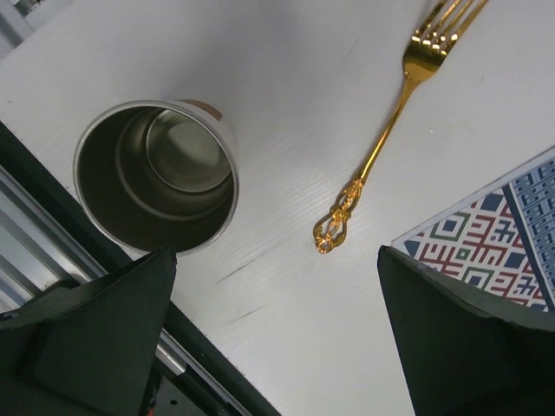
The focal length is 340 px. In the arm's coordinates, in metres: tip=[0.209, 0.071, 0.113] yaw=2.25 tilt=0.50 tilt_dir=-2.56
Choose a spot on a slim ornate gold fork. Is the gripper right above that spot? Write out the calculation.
Slim ornate gold fork: at (382, 138)
Where the gripper would land: (269, 181)
Gap right in the image ≈ 0.078 m
Gap up in the image ≈ 0.032 m
Image right, in the arm's axes = (cos(yaw), sin(yaw)) = (cos(2.25), sin(2.25)) = (-0.628, 0.778)
Image up, in the arm's axes = (-sin(yaw), cos(yaw)) = (-0.778, -0.628)
Move = gap right · image right + gap up · image up = 0.078 · (-0.628, 0.778) + 0.032 · (-0.778, -0.628) = (-0.074, 0.041) m
Goal = tip + move = (0.209, 0.071) + (-0.074, 0.041) = (0.135, 0.112) m
Length of the move = √((-0.074)² + 0.041²) = 0.085 m
Lined up (within 0.02 m)? 0.085 ≥ 0.02, so no
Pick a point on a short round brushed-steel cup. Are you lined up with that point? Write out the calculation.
Short round brushed-steel cup: at (156, 178)
Where the gripper would land: (269, 181)
Gap right in the image ≈ -0.080 m
Gap up in the image ≈ 0.006 m
Image right, in the arm's axes = (cos(yaw), sin(yaw)) = (cos(2.25), sin(2.25)) = (-0.628, 0.778)
Image up, in the arm's axes = (-sin(yaw), cos(yaw)) = (-0.778, -0.628)
Move = gap right · image right + gap up · image up = -0.080 · (-0.628, 0.778) + 0.006 · (-0.778, -0.628) = (0.046, -0.066) m
Goal = tip + move = (0.209, 0.071) + (0.046, -0.066) = (0.255, 0.005) m
Length of the move = √(0.046² + (-0.066)²) = 0.080 m
Lined up (within 0.02 m)? 0.080 ≥ 0.02, so no
